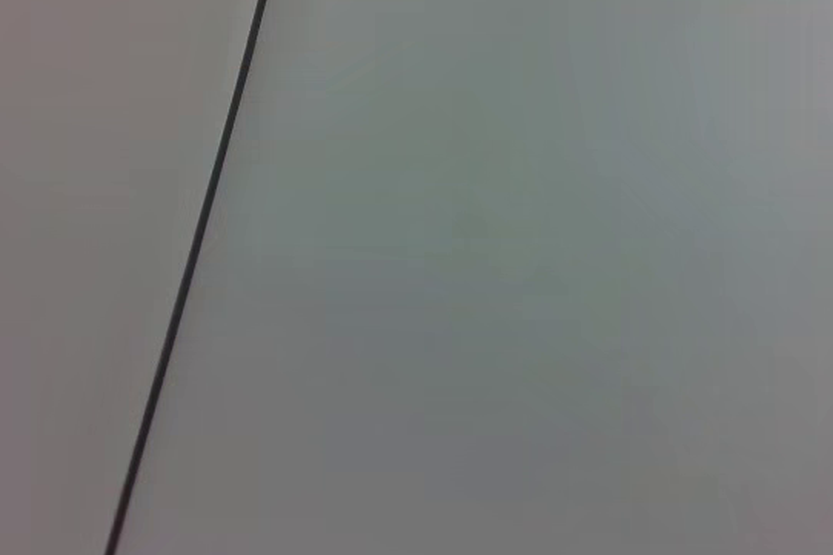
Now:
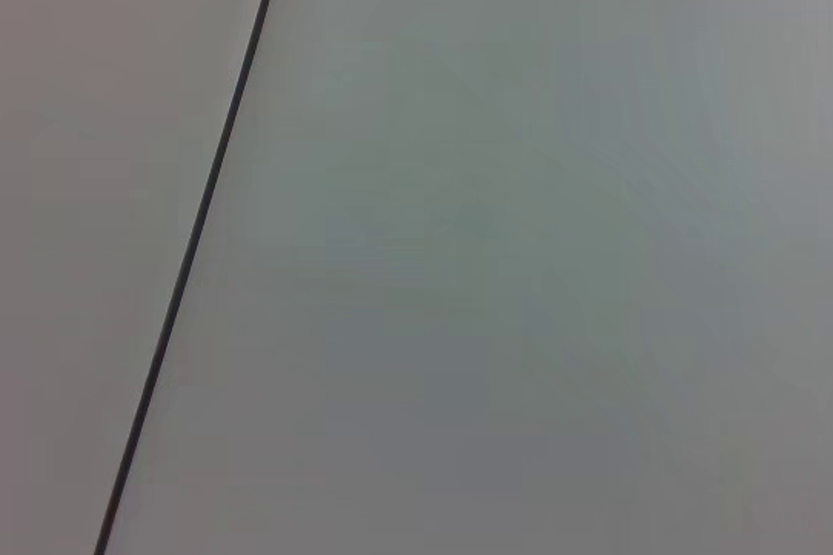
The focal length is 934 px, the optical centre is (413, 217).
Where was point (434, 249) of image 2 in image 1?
[434, 264]
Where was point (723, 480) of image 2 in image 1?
[733, 489]
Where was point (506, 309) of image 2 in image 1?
[508, 323]
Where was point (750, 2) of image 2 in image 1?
[743, 6]
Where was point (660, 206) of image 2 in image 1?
[660, 214]
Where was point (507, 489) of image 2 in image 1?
[516, 505]
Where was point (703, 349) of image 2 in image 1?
[708, 357]
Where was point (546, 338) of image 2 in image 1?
[550, 351]
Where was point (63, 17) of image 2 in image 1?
[53, 42]
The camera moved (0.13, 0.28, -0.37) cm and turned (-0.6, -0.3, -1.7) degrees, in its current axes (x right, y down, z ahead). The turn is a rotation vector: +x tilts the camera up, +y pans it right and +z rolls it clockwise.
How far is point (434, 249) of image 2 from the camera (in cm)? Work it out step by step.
Match in image 1: (434, 264)
Lens distortion: small
With the camera's turn undone = (434, 264) rotated by (0.6, 0.3, 1.7) degrees = (438, 255)
Parallax in y = 255 − 249 = 6 px, too small to triangulate
Depth by eye ≈ 43.5 cm
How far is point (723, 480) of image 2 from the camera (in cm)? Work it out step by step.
Match in image 1: (733, 489)
Lens distortion: small
With the camera's turn undone = (733, 489) rotated by (0.6, 0.3, 1.7) degrees = (729, 488)
Parallax in y = 488 − 480 = 8 px, too small to triangulate
Depth by eye ≈ 41.5 cm
